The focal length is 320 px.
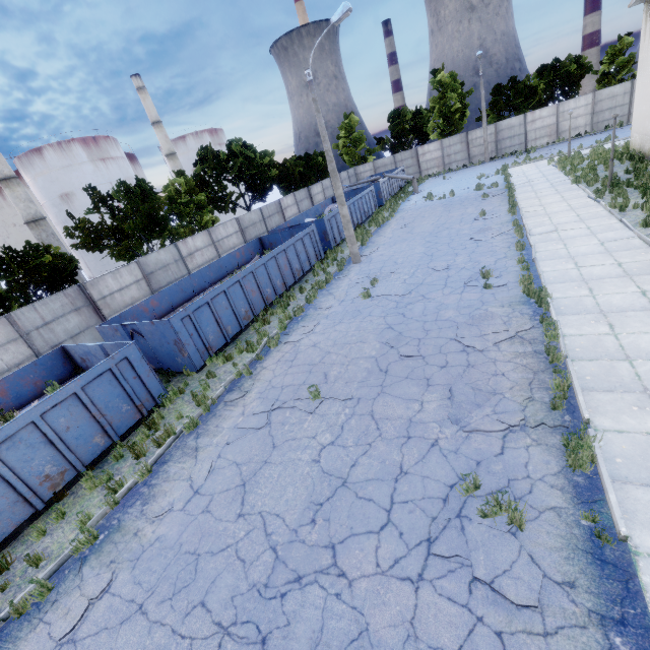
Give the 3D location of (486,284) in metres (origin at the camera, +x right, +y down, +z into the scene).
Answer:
(5.43, -1.35, 10.90)

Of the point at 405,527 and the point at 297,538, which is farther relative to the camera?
the point at 297,538

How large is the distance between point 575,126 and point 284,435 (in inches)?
1757

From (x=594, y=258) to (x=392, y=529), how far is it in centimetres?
1100

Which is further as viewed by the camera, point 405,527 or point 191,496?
point 191,496

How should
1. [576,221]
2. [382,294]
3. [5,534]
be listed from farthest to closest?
[576,221]
[382,294]
[5,534]

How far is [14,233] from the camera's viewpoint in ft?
244

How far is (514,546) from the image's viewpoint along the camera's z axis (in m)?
4.38

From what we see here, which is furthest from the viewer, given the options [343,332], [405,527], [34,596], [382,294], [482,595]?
[382,294]

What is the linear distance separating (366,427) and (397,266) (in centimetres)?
1017

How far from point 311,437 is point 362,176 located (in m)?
44.4

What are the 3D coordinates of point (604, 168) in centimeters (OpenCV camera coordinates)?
(1708, -958, 1984)

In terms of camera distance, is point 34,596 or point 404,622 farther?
point 34,596

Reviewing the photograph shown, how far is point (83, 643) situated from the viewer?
4934 millimetres

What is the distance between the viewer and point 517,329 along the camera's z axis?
854 cm

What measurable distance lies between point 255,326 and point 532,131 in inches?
1564

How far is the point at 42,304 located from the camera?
1345 centimetres

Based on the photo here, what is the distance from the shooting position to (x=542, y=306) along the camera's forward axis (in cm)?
897

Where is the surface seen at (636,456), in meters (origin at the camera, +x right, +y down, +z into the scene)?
(4.76, 2.01, 4.97)

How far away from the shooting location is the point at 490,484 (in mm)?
5195

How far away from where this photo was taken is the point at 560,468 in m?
5.14

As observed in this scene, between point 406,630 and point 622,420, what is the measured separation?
4.82 meters

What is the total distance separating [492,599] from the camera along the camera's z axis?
4004mm
